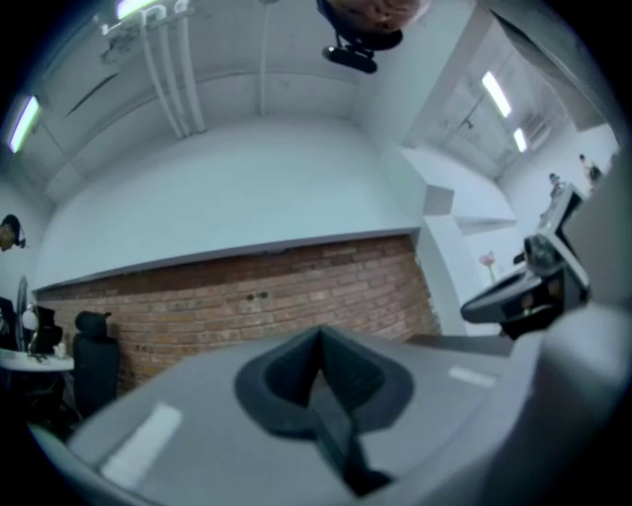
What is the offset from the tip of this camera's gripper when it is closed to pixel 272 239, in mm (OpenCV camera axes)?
(-226, -117, 582)

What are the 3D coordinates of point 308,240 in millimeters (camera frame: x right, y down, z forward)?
(-46, -63, 756)

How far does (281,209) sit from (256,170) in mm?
385

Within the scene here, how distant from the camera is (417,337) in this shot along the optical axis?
682mm

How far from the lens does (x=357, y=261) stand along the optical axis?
874mm

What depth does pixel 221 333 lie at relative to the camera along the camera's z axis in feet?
1.964

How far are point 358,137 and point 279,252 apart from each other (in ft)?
4.813

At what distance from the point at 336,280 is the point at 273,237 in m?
0.405

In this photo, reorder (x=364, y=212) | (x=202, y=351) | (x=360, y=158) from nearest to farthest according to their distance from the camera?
1. (x=202, y=351)
2. (x=364, y=212)
3. (x=360, y=158)

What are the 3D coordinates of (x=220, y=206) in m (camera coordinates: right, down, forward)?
(-0.539, -0.261, 0.719)

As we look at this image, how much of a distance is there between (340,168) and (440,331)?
1.369 meters

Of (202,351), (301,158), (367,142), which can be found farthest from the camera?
(367,142)

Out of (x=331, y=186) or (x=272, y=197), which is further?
(x=331, y=186)

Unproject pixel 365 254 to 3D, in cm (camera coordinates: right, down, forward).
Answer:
(30.4, 1.0, 90.2)

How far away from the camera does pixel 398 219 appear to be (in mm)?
897

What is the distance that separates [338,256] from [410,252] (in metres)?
0.562

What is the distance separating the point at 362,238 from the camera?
94.5 centimetres

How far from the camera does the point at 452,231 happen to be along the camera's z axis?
0.877m

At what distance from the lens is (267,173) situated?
2.845 ft

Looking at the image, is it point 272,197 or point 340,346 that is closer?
point 340,346

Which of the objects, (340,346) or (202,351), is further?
(202,351)

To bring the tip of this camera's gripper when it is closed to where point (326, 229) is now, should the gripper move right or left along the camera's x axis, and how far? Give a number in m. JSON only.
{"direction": "right", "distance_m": 0.039}

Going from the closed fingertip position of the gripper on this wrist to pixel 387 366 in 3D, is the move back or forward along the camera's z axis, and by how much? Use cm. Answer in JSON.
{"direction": "back", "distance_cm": 6.1}

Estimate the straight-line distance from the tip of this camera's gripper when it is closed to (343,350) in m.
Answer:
0.034

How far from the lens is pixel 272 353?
0.067 m

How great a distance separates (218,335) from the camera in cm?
59.2

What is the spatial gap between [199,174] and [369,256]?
50.15 inches
